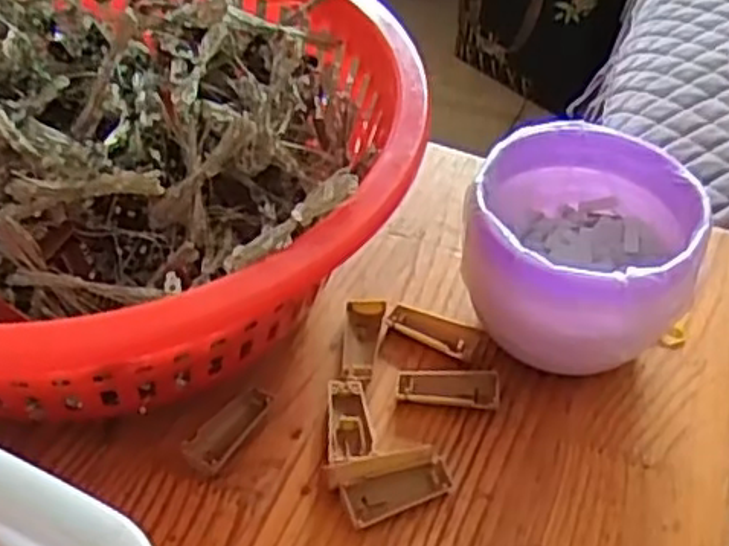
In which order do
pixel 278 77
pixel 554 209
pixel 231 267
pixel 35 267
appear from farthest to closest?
1. pixel 554 209
2. pixel 278 77
3. pixel 35 267
4. pixel 231 267

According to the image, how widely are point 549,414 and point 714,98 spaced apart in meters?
0.474

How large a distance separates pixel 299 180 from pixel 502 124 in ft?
4.068

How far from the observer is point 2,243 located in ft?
1.262

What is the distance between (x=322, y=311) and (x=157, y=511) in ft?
0.453

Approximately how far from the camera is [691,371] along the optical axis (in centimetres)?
46.1

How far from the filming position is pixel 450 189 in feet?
1.831

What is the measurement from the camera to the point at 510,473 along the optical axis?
1.362 ft

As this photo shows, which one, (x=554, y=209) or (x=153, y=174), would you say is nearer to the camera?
(x=153, y=174)

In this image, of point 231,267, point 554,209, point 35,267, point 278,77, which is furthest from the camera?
point 554,209

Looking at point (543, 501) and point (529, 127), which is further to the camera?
point (529, 127)

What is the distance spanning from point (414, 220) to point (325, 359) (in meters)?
0.115

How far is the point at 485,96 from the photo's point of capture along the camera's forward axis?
1582 mm

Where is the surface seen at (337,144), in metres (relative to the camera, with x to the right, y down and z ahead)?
(-0.013, -0.065, 0.454)

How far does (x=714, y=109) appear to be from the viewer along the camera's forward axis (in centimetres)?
78.9

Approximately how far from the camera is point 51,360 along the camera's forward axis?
0.316 m

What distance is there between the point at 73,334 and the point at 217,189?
0.149m

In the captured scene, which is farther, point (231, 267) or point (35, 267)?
point (35, 267)

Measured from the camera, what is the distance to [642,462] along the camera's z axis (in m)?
0.422

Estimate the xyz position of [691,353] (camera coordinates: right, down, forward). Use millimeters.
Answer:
(171, 42, 469)

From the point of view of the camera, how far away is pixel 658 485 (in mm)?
413

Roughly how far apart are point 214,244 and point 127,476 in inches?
4.44

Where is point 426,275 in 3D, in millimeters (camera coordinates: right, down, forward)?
(35, 1, 508)
